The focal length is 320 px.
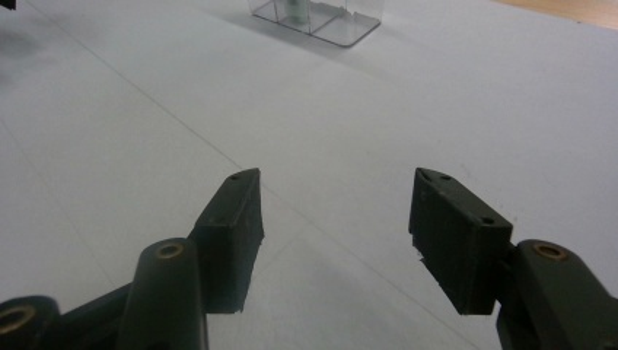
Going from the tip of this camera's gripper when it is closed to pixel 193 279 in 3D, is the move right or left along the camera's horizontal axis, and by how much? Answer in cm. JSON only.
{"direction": "left", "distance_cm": 3.0}

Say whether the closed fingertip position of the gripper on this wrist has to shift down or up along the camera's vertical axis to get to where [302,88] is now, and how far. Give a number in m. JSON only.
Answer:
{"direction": "up", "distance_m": 0.076}

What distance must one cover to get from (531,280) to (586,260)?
0.461 feet

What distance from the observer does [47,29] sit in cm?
34.7

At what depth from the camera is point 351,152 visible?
0.209m

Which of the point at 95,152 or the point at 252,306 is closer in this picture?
the point at 252,306

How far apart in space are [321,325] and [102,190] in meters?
0.161

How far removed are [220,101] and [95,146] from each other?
0.314ft

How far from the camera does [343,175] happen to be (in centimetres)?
19.8

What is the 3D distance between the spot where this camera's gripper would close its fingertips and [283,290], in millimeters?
71

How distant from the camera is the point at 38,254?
0.178 m

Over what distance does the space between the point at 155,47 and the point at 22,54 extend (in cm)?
13.7

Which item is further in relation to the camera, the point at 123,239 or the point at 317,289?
the point at 123,239

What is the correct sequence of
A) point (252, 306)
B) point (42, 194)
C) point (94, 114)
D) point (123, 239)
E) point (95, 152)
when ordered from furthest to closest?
point (94, 114) → point (95, 152) → point (42, 194) → point (123, 239) → point (252, 306)

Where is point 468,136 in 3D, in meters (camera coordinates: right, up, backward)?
(0.108, 0.026, -0.212)

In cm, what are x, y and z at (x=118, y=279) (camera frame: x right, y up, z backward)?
(-10.0, -5.5, -16.6)

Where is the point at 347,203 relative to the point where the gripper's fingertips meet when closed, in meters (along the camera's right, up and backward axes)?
(0.014, -0.010, -0.074)

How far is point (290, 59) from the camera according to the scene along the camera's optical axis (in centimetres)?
28.3

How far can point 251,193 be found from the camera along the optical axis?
0.088m

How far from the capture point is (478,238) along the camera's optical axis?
7.0 cm

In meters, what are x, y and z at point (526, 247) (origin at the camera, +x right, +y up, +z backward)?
(0.046, -0.015, -0.066)

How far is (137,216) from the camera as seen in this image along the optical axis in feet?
0.621

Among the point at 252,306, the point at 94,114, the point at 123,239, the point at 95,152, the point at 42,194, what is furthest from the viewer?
the point at 94,114

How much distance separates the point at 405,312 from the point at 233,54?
0.256 m

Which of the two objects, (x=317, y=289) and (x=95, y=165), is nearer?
(x=317, y=289)

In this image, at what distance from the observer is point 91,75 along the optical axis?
289mm

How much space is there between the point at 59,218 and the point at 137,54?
182 mm
